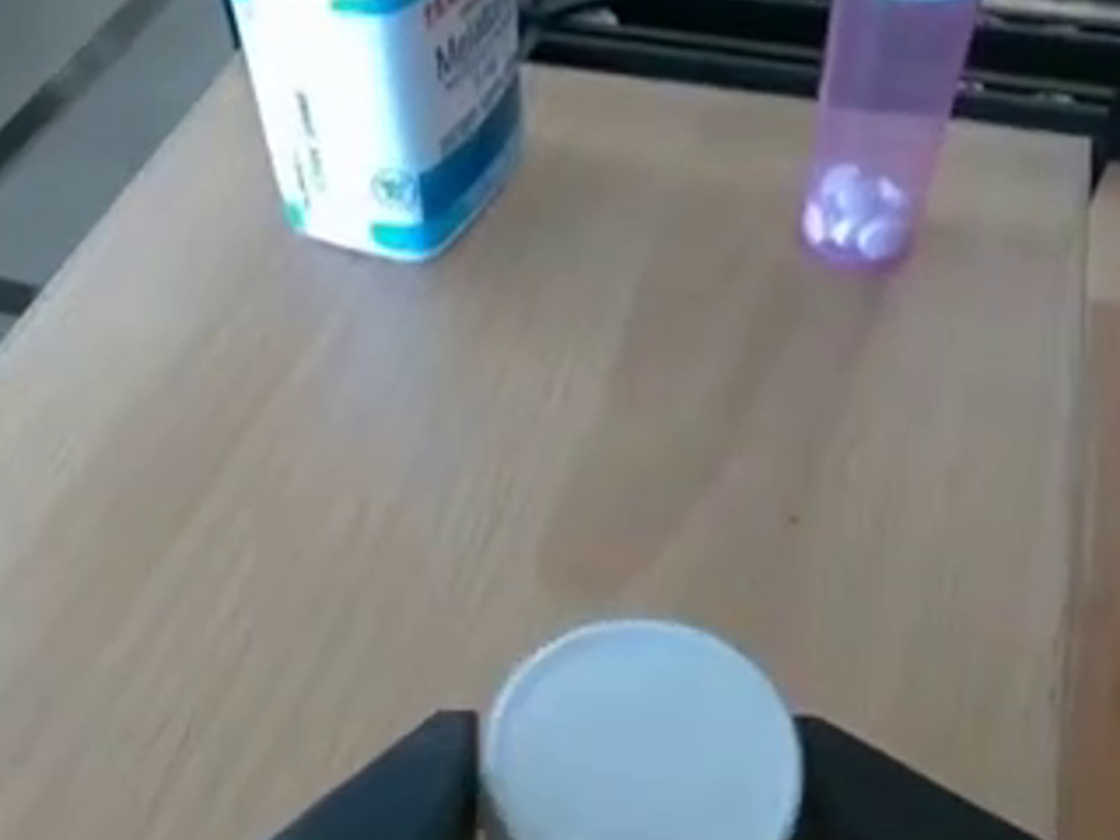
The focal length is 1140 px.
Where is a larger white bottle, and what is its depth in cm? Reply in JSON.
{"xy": [369, 89], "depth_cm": 19.5}
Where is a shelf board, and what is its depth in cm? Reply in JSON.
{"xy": [117, 635], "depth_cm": 17.6}
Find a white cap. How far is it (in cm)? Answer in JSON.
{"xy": [635, 792], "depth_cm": 9.2}
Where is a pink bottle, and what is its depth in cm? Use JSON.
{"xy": [890, 110], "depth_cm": 19.9}
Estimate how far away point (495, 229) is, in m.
0.228
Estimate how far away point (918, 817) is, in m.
0.082
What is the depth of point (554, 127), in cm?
24.6
